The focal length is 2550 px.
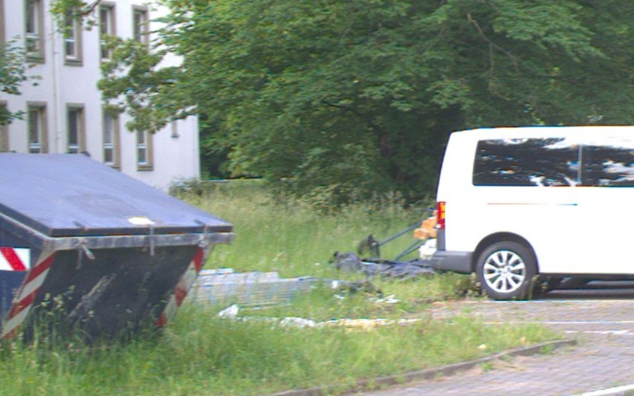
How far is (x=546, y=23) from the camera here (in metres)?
42.8

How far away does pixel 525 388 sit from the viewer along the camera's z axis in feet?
57.3

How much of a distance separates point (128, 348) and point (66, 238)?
104cm

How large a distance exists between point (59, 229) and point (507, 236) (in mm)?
13689

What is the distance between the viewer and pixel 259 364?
16.9 metres

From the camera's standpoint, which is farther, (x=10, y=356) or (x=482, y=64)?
(x=482, y=64)

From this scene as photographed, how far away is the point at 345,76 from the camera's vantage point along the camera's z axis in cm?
4574

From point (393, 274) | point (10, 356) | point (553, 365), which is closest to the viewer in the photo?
point (10, 356)

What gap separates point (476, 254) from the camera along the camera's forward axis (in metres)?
29.2

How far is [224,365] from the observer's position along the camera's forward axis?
1691cm

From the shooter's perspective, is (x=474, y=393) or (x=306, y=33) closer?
(x=474, y=393)

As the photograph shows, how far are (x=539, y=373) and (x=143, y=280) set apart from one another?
3357 mm

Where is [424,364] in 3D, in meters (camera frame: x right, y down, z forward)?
(0.76, 1.18, 18.14)

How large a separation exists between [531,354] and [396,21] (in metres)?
30.7

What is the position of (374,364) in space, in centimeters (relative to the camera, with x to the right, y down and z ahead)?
(40, 115, 1770)

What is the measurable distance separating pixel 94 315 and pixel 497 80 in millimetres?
30731

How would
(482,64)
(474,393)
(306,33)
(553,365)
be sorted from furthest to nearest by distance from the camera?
(306,33)
(482,64)
(553,365)
(474,393)

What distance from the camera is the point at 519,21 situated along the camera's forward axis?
1696 inches

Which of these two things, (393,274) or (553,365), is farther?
(393,274)

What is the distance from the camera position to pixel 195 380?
54.2ft

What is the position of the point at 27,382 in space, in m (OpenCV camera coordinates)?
(-1.77, 1.12, 15.67)

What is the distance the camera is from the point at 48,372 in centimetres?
1584

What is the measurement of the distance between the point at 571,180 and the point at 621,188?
121 cm
